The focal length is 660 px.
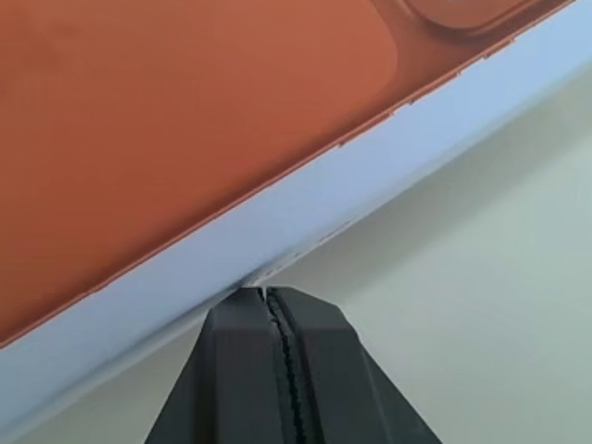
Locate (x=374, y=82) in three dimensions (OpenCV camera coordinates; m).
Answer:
(0.011, -0.021, 0.102)

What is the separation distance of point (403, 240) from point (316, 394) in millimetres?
68

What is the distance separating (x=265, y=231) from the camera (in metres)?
0.091

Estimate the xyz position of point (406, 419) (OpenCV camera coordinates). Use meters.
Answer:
(0.012, 0.021, 0.071)

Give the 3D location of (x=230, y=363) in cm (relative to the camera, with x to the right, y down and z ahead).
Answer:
(-0.7, 1.6, 7.1)

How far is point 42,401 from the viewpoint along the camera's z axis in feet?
0.260

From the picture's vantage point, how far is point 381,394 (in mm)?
74

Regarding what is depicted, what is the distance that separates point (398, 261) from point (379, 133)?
0.131 ft

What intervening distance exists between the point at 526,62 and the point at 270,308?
0.057 meters

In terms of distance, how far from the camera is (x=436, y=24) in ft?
0.351

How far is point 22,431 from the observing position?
0.077 metres

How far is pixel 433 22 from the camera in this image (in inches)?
4.21

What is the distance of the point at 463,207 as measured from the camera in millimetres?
137

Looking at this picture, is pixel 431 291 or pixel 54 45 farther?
pixel 431 291

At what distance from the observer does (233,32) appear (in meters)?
0.101

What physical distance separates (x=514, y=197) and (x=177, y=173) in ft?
0.255

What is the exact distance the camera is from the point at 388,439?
0.066 metres

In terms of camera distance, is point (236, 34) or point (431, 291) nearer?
point (236, 34)

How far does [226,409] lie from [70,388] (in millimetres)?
29

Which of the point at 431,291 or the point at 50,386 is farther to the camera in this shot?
the point at 431,291

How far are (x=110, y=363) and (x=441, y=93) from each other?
0.062 m
